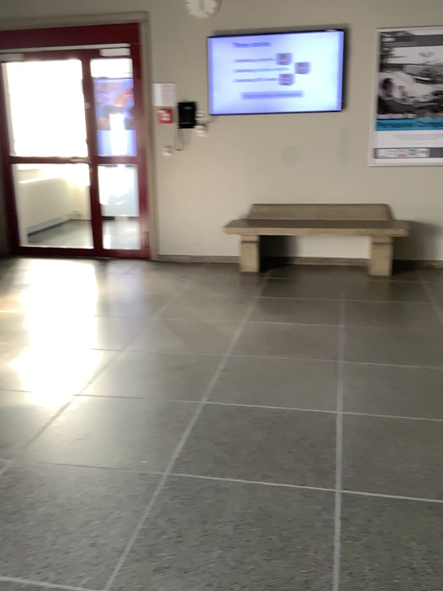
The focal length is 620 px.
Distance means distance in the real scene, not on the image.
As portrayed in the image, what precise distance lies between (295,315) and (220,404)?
158 cm

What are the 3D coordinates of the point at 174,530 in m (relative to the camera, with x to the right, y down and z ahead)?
(-0.16, 0.83, 2.18)

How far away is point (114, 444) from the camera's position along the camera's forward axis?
9.09ft

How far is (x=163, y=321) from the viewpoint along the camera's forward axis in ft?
14.8

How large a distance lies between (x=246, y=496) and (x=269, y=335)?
186cm

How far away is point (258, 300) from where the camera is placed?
4.96 meters

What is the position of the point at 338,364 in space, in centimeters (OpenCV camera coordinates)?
(69, 40, 365)

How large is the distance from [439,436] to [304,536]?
982mm

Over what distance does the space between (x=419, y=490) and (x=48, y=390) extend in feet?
6.46

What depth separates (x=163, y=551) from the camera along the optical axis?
2.08m

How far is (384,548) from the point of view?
6.82ft

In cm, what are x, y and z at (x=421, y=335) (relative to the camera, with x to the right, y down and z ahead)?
(132, 26, 410)

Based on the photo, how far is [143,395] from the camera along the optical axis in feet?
10.7

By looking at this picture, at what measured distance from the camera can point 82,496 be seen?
2390 mm

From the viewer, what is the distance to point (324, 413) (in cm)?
304

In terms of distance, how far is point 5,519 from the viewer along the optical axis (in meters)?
2.26
